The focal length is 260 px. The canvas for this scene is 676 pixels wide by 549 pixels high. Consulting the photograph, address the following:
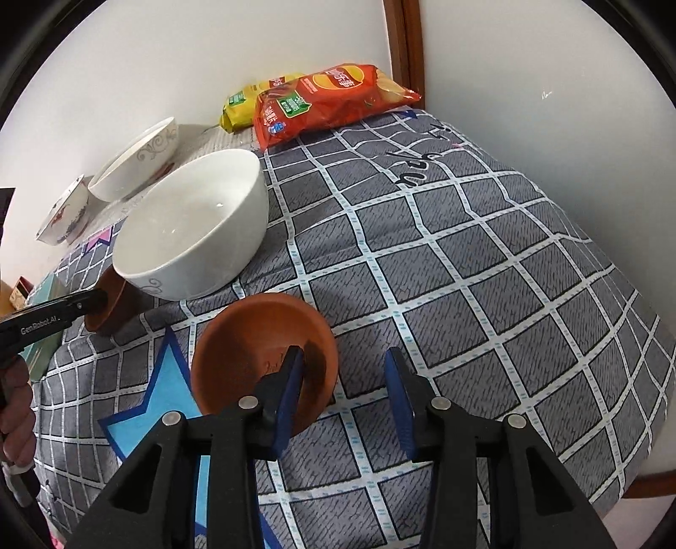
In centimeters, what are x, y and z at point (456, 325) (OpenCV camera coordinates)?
(6.0, 2.0, 12.7)

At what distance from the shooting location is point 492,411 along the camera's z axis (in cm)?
10.0

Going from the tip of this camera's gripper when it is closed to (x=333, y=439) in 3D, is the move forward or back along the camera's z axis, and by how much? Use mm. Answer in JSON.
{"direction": "back", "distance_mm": 23}

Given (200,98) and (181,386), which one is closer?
(181,386)

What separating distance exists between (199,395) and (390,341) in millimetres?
97

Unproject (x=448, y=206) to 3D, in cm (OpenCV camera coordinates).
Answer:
(7.6, -5.9, 17.1)

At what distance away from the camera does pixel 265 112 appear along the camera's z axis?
0.780 feet

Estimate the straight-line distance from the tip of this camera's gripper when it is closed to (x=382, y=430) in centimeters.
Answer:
4.1

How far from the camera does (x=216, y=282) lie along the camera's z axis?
0.140 meters

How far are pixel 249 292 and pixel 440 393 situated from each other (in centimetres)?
12.6

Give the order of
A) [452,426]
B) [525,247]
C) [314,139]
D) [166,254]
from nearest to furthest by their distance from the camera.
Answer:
[452,426], [525,247], [166,254], [314,139]

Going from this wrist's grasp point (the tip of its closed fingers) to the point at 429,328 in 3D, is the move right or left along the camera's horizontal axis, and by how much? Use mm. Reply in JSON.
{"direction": "right", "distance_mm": 43}

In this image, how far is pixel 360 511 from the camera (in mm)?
85

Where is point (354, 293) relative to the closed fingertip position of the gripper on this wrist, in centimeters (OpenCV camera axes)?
(0.5, -3.3, 1.8)

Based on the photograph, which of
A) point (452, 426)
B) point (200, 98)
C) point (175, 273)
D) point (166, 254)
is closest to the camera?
point (452, 426)

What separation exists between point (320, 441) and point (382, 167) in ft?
0.660

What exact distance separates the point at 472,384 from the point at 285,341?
0.095 m

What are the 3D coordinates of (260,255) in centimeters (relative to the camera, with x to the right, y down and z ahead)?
(-5.5, -2.2, 16.8)

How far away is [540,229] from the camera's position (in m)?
0.145

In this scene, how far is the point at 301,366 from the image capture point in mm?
102

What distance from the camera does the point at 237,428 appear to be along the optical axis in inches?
2.44

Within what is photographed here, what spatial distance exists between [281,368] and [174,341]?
10.8cm

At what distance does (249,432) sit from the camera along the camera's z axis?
6.4cm

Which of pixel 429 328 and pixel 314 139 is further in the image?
pixel 314 139

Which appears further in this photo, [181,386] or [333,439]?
[181,386]

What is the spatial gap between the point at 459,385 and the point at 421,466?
0.043m

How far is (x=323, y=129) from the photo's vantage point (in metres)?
0.268
